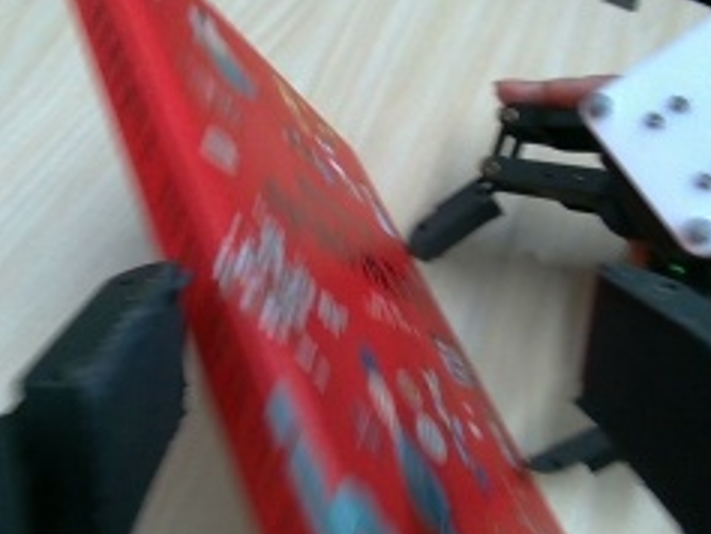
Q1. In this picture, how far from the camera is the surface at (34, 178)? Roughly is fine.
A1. I'd estimate 269 millimetres.

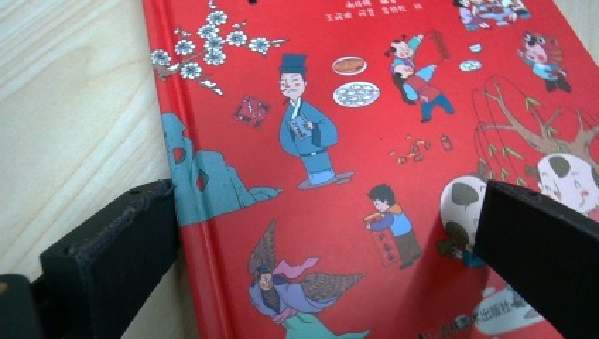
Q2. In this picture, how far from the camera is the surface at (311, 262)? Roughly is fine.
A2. I'd estimate 88 millimetres.

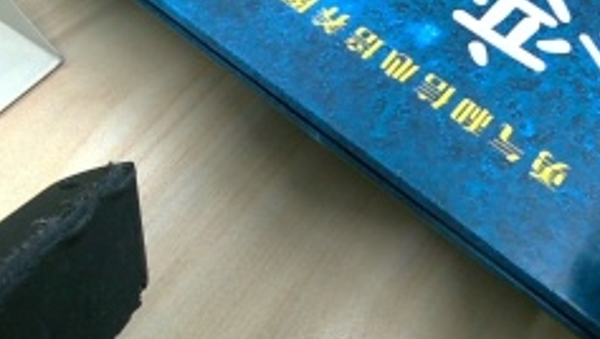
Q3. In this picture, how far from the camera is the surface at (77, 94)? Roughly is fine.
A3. I'd estimate 160 millimetres.

